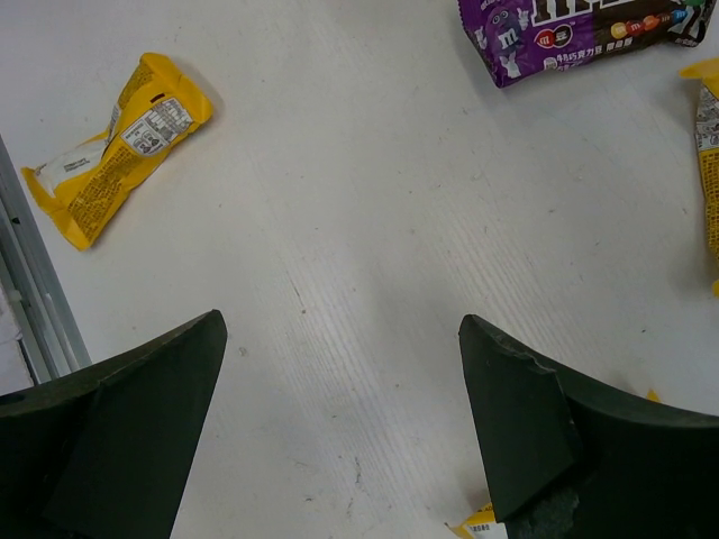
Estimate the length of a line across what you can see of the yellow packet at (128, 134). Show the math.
Actual size ≈ 12.8 cm
Edges: (48, 215), (185, 78)
Apparent size = √((185 - 48)² + (215 - 78)²) = 194 px
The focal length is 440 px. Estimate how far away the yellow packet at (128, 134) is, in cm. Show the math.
Depth = focal length × actual size / apparent size = 440 × 12.8 / 194 = 29.0 cm
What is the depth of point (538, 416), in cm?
8.8
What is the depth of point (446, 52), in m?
0.264
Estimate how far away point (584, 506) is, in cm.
7.1
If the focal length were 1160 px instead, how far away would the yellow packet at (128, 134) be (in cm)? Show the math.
Depth = focal length × actual size / apparent size = 1160 × 12.8 / 194 = 76.5 cm
